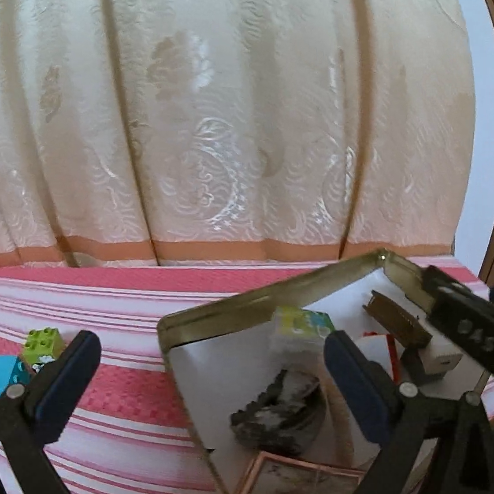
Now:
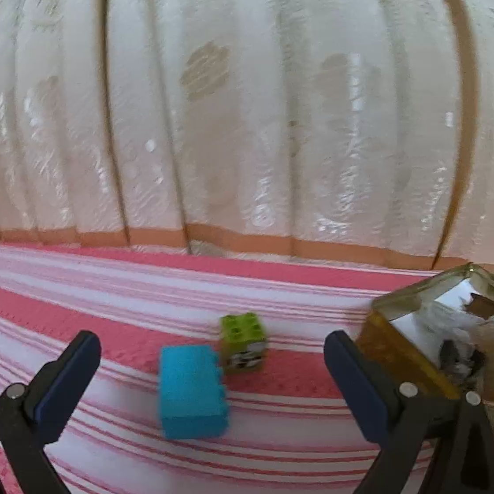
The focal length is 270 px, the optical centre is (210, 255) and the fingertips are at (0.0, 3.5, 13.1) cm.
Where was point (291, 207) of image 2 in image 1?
[140, 212]
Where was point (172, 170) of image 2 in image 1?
[36, 192]
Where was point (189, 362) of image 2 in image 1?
[7, 370]
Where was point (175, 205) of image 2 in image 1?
[43, 224]
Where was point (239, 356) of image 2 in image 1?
[37, 367]
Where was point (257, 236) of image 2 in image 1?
[115, 244]
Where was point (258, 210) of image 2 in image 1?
[108, 219]
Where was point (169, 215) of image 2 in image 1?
[40, 234]
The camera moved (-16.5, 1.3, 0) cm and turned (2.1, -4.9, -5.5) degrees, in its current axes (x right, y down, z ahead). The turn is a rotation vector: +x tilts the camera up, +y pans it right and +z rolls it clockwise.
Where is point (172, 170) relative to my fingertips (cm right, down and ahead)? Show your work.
In image 1: (36, 192)
Lens distortion: too large to triangulate
Estimated depth ≈ 34.9 cm
Right of the camera ≈ -5.2 cm
Down from the camera ≈ -11.5 cm
From the fingertips = (right, down, depth) - fingertips = (-5.2, -11.5, 34.9) - (0.0, 3.5, 13.1) = (-5.2, -15.0, 21.8) cm
Is that point where the fingertips would close? no
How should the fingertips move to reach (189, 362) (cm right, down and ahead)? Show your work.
In image 1: (7, 370)
Lens distortion: too large to triangulate
Estimated depth ≈ 17.6 cm
Right of the camera ≈ -1.5 cm
Down from the camera ≈ 7.3 cm
From the fingertips = (right, down, depth) - fingertips = (-1.5, 7.3, 17.6) - (0.0, 3.5, 13.1) = (-1.5, 3.8, 4.5) cm
Is that point where the fingertips would close? no
